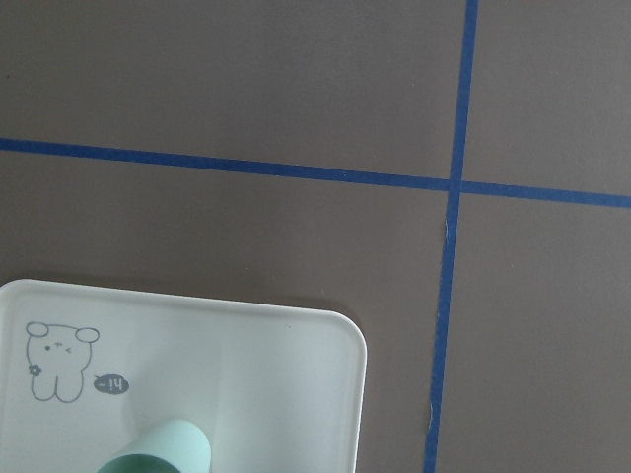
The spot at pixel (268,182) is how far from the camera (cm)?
38.0 cm

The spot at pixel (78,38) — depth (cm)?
38.1 cm

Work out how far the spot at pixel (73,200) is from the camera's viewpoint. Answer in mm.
379 mm

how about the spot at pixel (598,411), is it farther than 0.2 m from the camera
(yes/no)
Yes

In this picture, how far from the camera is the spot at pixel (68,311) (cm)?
37.4 cm

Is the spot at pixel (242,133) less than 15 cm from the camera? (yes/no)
No

